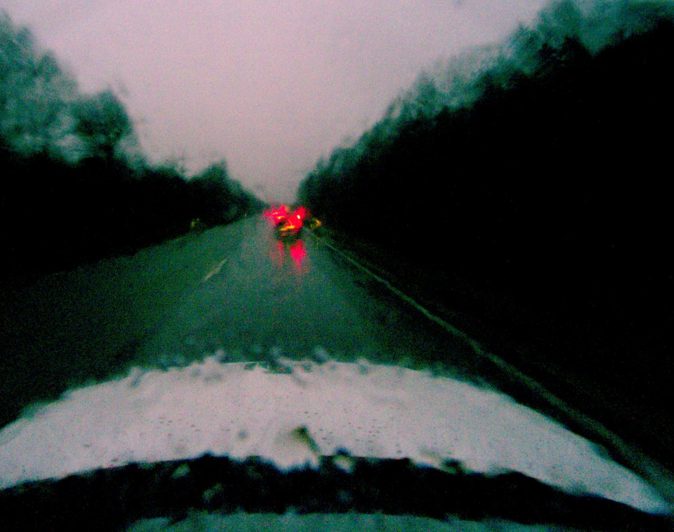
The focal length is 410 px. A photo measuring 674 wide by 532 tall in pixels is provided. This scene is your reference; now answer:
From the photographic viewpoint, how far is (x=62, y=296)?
6.92 m

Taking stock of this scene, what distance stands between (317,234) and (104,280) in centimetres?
2311

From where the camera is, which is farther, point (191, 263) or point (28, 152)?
point (28, 152)

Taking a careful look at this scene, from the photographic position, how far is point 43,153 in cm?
1738

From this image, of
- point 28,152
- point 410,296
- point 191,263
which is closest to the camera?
point 410,296

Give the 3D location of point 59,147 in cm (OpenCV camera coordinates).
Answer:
(-1681, -692, 2201)

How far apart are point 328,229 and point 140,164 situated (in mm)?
15530

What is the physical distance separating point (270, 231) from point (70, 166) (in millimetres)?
11947

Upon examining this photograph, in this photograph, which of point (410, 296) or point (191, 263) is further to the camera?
point (191, 263)

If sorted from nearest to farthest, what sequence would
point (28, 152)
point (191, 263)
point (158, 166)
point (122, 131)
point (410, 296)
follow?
point (410, 296)
point (191, 263)
point (28, 152)
point (122, 131)
point (158, 166)

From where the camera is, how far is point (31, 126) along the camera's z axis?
20.7m

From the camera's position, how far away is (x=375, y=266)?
11.6 metres

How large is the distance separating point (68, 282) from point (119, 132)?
27.1m

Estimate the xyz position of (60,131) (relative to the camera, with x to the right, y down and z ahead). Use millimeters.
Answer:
(-13622, -6439, 17830)

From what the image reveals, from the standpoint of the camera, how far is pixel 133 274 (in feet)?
31.1

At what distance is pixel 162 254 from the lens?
1384 centimetres

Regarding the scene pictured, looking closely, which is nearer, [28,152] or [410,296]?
[410,296]

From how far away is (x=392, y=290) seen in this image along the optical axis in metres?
8.27

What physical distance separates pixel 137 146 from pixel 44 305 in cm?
3406

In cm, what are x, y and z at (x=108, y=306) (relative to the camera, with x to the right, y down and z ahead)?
(-373, 67, 640)

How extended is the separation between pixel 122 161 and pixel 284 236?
15.6 metres

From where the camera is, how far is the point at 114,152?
30431mm

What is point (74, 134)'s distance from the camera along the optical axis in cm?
2137
